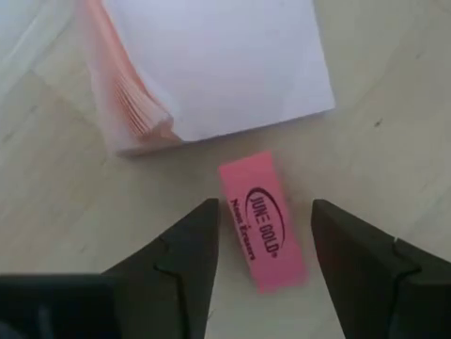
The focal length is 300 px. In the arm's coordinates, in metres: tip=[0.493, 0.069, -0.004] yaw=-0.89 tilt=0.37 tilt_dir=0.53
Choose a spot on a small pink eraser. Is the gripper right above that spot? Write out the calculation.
Small pink eraser: at (249, 178)
Going straight down, the gripper lands at: (262, 219)
Offset right in the picture ≈ -0.006 m
Offset up in the picture ≈ 0.015 m
Picture right, in the arm's axes = (cos(yaw), sin(yaw)) = (cos(-0.89), sin(-0.89)) = (0.629, -0.777)
Picture up, in the arm's axes = (-sin(yaw), cos(yaw)) = (0.777, 0.629)
Move = offset right × picture right + offset up × picture up = -0.006 × (0.629, -0.777) + 0.015 × (0.777, 0.629) = (0.008, 0.014) m
New position = tip + move = (0.493, 0.069) + (0.008, 0.014) = (0.501, 0.083) m
Distance to move = √(0.008² + 0.014²) = 0.016 m
Lined up (within 0.02 m)? 0.016 < 0.02, so yes
